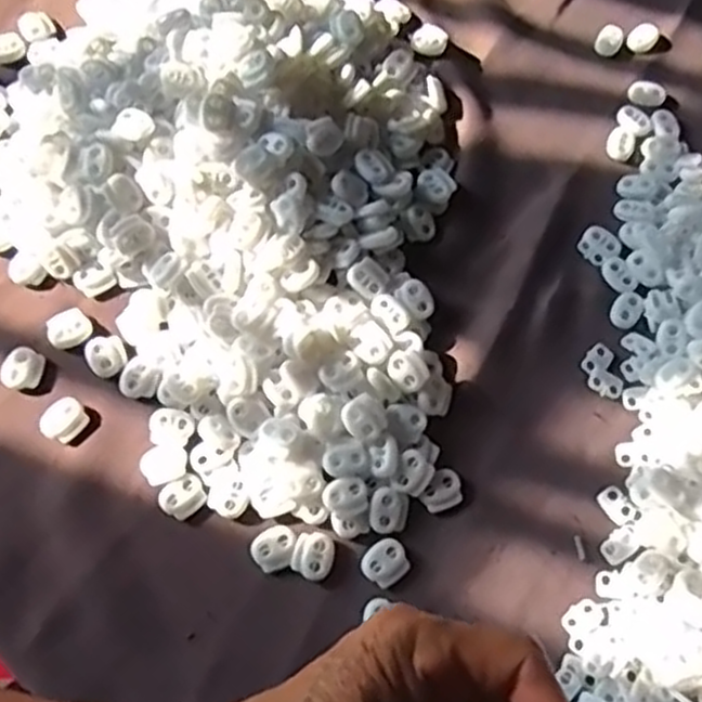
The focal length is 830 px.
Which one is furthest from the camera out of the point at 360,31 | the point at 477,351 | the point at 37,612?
the point at 360,31

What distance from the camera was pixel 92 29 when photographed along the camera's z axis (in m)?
0.499

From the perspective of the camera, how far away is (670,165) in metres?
0.487

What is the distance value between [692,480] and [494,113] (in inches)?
9.62

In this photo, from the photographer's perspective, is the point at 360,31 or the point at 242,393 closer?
the point at 242,393

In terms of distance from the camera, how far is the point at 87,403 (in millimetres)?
429

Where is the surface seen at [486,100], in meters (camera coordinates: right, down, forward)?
(0.083, -0.154, 0.506)

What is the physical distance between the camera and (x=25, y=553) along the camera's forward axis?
1.317 feet

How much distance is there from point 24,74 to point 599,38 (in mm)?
357

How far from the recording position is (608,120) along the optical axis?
1.654ft

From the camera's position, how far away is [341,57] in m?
0.479

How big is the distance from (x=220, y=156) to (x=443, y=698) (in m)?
0.295

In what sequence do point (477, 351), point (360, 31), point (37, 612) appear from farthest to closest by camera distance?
point (360, 31) → point (477, 351) → point (37, 612)

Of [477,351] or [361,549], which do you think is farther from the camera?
[477,351]

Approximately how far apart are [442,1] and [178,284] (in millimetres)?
262

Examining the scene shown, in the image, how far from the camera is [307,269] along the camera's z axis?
434mm

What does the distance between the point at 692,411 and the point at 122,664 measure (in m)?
0.309

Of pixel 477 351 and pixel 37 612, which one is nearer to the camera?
pixel 37 612

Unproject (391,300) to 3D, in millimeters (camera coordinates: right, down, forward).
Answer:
(22, -27, 441)

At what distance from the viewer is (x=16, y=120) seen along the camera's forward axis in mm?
488

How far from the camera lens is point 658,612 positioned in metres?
0.390

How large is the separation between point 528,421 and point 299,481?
12.4 cm

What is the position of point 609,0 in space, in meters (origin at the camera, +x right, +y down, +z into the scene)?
(0.169, -0.230, 0.540)
